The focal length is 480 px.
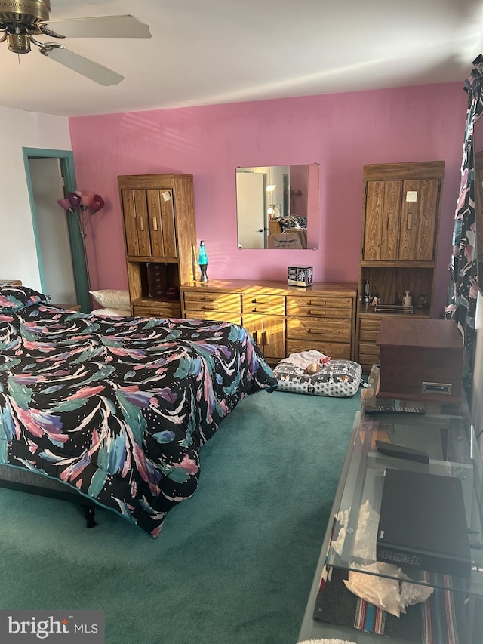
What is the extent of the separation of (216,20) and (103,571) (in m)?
2.65

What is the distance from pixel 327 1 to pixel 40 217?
176 inches

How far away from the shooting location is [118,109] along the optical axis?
4.78m

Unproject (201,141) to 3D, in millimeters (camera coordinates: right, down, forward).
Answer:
(-396, -1802, 4793)

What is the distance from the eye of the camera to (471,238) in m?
2.56

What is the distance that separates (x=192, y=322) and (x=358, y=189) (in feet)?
6.62

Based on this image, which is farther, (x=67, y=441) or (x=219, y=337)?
(x=219, y=337)

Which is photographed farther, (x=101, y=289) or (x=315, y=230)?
(x=101, y=289)

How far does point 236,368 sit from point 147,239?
206 centimetres

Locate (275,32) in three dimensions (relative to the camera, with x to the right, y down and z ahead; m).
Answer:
(0.18, -1.51, 2.51)

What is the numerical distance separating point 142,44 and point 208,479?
253 centimetres

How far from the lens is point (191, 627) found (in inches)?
75.4

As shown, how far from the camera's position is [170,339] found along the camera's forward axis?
3.32m

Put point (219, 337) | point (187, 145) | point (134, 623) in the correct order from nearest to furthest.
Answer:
1. point (134, 623)
2. point (219, 337)
3. point (187, 145)

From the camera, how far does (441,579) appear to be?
127 centimetres

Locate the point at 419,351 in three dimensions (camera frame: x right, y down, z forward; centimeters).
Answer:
(78, 13, 209)

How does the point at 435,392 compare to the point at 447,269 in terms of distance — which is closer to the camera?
the point at 435,392

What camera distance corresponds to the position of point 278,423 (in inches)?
140

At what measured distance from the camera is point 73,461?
2293mm

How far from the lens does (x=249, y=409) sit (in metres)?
3.78

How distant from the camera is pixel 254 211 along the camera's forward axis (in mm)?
4742

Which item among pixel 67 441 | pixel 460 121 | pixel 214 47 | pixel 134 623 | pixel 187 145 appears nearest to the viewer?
pixel 134 623

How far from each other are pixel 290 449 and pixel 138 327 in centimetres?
144
